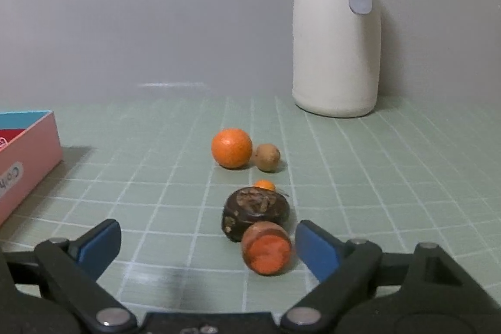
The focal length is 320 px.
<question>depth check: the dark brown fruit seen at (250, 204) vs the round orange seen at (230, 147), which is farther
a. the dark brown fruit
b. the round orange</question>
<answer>b</answer>
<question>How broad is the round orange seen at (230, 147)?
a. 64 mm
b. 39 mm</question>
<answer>b</answer>
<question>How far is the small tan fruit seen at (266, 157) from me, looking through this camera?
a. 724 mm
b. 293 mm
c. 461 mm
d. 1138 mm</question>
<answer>b</answer>
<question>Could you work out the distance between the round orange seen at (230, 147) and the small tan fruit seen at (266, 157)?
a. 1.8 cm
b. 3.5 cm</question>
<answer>b</answer>
